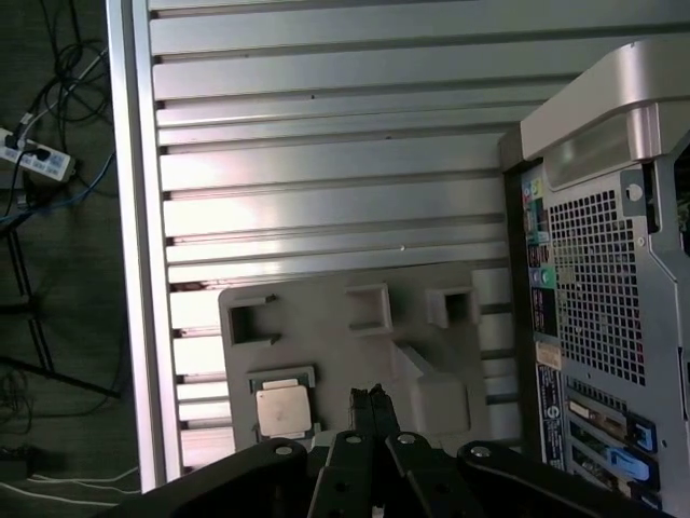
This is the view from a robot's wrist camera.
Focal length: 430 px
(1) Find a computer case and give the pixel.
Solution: (604, 269)
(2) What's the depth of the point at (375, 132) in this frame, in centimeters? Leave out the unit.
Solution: 37.4
